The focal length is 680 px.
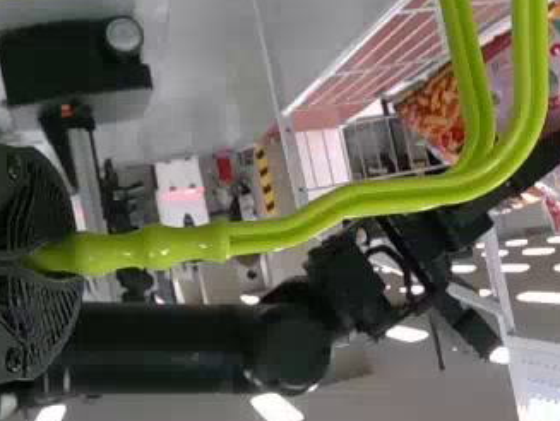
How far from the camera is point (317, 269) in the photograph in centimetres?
58.5

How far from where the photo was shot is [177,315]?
0.548 meters

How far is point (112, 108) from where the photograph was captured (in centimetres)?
304.9

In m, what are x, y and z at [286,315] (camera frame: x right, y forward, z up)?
(0.006, 0.536, -0.085)

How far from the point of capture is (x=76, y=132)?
9.598 ft

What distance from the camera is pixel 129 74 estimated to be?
281.3 cm

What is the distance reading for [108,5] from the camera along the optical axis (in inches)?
106.55

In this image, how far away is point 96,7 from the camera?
270.4 cm

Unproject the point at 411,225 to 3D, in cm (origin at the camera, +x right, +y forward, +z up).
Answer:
(11.9, 60.4, -1.4)

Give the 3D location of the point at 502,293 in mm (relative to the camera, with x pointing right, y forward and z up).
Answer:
(306, 907, -114)

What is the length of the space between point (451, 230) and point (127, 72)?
7.927 feet

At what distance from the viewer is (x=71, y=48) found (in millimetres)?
2761

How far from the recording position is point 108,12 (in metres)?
2.776
